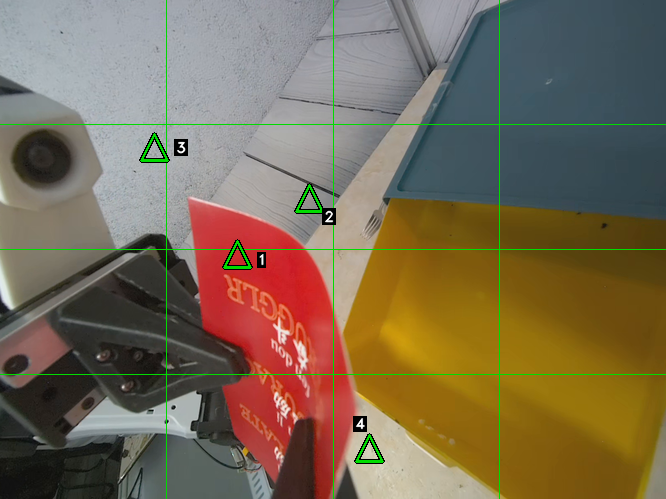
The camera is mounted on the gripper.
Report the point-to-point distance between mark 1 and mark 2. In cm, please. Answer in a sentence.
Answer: Going straight from mark 1 to mark 2 covers 62.3 centimeters.
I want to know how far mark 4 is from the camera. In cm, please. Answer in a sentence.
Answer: Along the camera's viewing axis, mark 4 is 38.0 centimeters out.
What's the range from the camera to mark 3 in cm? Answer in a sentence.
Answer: The depth at mark 3 is 50.1 centimeters.
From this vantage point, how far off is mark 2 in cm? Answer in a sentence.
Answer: In camera coordinates, mark 2 has a depth of 70.1 centimeters.
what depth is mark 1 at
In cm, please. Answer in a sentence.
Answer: Looking through the camera, mark 1 is about 9.0 centimeters away.
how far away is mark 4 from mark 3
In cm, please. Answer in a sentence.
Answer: The segment joining mark 3 and mark 4 has a length of 58.5 centimeters.
